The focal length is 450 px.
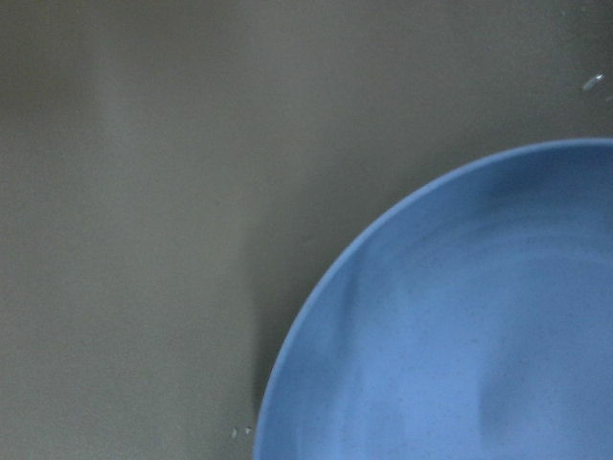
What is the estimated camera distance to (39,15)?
0.576 feet

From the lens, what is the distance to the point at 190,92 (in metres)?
0.174

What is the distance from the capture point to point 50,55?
17.5 cm

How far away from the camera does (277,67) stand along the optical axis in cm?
17.5

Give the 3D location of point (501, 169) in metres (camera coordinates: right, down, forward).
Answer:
(0.068, -0.022, 0.156)

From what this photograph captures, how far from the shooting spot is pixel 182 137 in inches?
6.83

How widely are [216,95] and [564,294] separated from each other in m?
0.154

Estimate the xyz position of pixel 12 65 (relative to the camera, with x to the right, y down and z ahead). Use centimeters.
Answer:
(-11.6, -6.6, 17.4)

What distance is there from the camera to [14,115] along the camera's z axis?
17.3 centimetres

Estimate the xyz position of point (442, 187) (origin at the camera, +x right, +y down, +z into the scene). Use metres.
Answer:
(0.047, -0.016, 0.154)

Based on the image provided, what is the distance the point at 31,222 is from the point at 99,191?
0.094 ft

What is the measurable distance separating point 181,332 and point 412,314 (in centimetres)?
8.8

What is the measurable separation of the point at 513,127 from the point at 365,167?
0.061 metres

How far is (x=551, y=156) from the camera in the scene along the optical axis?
6.12 inches

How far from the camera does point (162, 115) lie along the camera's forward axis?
0.174m

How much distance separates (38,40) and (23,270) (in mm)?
91

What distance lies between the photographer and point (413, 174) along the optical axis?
0.174 metres

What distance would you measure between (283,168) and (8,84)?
113mm
